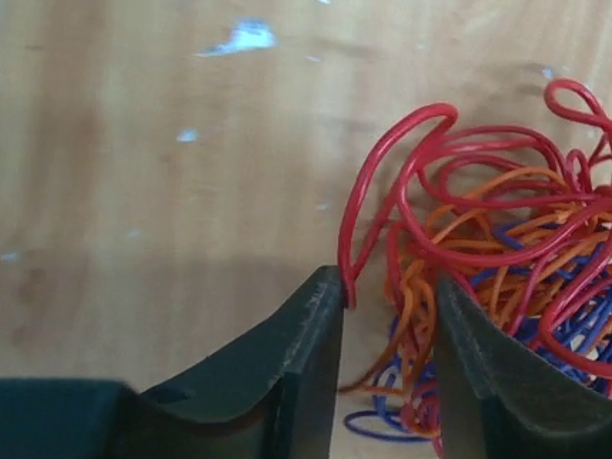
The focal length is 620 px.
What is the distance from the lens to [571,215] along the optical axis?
0.148m

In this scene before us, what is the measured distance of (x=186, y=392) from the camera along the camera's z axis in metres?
0.079

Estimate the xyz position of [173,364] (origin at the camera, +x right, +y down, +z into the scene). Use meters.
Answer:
(-0.036, 0.037, 0.177)

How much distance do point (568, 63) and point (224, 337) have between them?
0.127m

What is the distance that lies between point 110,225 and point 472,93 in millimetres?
103

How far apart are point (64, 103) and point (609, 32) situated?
0.150 metres

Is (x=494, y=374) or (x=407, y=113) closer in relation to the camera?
(x=494, y=374)

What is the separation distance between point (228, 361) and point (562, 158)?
123mm

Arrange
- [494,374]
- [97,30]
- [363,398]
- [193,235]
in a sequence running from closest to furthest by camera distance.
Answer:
[494,374] → [97,30] → [193,235] → [363,398]

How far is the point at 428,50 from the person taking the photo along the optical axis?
163 mm

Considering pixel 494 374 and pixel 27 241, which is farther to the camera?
pixel 27 241

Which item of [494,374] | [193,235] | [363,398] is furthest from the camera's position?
[363,398]

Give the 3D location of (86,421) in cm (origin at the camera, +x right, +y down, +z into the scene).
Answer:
(-1.2, 1.0, 3.6)

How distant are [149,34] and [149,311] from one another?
0.071 meters

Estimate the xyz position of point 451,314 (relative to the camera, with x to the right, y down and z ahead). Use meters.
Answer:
(0.027, 0.016, 0.112)

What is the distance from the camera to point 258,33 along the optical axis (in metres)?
0.153

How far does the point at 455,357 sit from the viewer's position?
0.093 meters

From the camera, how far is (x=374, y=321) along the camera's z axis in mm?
186

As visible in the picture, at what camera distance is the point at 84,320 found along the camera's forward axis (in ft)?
0.551

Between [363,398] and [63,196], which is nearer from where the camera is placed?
[63,196]

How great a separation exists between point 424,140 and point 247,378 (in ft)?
0.341

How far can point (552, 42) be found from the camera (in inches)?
6.65

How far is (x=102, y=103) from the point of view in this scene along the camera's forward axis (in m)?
0.151
